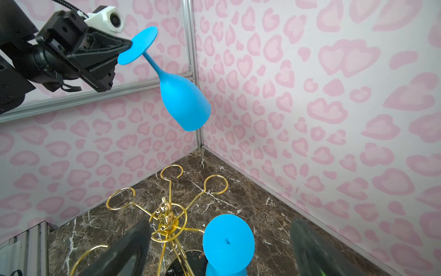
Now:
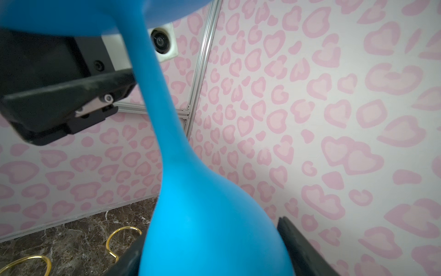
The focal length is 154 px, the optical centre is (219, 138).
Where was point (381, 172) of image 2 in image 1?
[378, 63]
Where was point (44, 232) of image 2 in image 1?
[121, 194]
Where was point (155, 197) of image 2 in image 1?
[188, 155]
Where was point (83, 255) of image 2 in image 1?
[151, 202]
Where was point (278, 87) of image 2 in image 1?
[268, 12]
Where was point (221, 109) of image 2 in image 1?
[219, 58]
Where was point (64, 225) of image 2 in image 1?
[131, 187]
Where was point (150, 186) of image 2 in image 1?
[181, 148]
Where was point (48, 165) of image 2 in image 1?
[102, 149]
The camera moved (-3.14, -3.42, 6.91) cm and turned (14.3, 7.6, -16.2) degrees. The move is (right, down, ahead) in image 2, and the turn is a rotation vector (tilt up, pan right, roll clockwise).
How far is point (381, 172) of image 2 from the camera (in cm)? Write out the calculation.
Match in image 1: (378, 63)
Lens distortion: small
Without the rotation = (378, 63) rotated by (-14.3, -7.6, 16.2) degrees = (342, 147)
Disparity in x = 342 - 381 = -39 px
Pixels from centre = 342 - 219 = 123 px
Depth = (focal length * move right - pixels from centre * move ahead) / disparity = (154 * (-3.14) - 123 * 6.91) / (-39) = (-483.56 - 849.93) / (-39) = -1333.49 / (-39) = 34.2 cm
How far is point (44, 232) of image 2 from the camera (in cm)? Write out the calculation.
Match in image 1: (121, 194)
Lens distortion: small, but non-square pixels can throw off triangulation
Depth: about 48.1 cm
